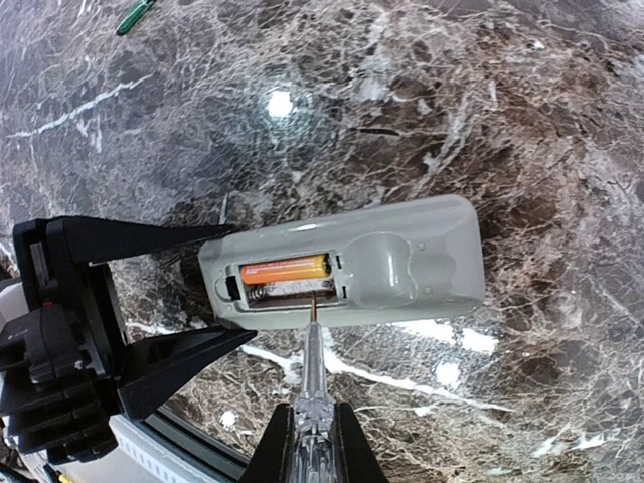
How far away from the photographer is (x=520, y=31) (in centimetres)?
10.8

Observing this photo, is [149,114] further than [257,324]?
Yes

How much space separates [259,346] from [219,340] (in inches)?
1.28

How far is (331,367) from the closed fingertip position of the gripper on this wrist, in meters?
0.08

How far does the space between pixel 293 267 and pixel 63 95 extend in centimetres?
25.6

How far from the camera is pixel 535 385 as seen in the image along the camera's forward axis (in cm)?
13.4

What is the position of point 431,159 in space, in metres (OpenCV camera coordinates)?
(0.049, -0.035, 0.135)

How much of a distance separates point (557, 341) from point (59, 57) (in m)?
0.41

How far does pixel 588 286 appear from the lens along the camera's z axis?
118mm

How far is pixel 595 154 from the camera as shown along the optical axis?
107mm

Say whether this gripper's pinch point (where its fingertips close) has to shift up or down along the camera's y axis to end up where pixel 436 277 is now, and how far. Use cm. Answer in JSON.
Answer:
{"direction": "up", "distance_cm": 3.9}

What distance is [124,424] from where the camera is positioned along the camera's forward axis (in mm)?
273

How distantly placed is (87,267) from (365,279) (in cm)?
12.2

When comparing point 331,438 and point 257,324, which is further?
point 257,324

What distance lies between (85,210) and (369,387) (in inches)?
9.45

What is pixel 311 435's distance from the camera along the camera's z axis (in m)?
0.08

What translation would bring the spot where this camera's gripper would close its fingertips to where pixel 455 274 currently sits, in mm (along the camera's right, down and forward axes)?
(52, -40, 25)

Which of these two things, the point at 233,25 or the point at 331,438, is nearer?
the point at 331,438

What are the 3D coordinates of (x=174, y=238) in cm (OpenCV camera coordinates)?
(-6.1, -0.2, 14.5)

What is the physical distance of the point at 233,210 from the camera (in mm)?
176

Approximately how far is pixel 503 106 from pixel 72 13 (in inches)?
13.14

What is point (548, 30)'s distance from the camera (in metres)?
0.10

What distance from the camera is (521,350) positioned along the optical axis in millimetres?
134

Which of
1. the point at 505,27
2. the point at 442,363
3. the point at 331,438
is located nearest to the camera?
the point at 331,438

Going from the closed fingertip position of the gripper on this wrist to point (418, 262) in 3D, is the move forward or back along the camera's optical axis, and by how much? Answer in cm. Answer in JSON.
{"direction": "forward", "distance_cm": 2.9}

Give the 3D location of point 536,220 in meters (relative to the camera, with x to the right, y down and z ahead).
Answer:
(0.093, -0.009, 0.123)

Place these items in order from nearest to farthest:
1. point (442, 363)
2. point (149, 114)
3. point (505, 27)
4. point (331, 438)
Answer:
point (331, 438), point (505, 27), point (442, 363), point (149, 114)
